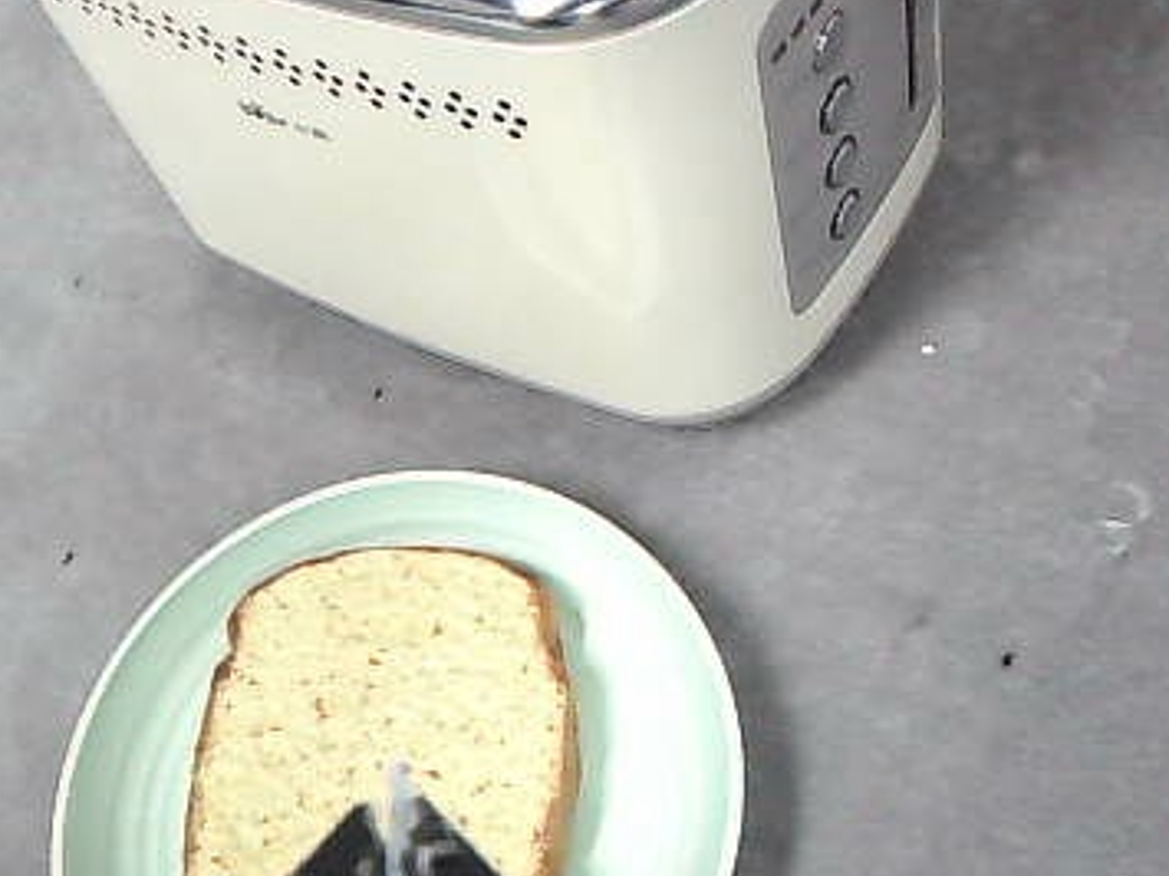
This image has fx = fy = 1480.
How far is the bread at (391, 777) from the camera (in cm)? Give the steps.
Physical span ~ 11.1 cm
Opposite edges: (192, 777), (574, 777)
Span in pixels = 574 - 192 = 382 px
Distance = focal length * physical span / span in pixels = 1480 * 11.1 / 382 = 43.0 cm
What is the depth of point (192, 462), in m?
0.524
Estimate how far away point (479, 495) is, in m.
0.453
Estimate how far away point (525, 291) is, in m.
0.422
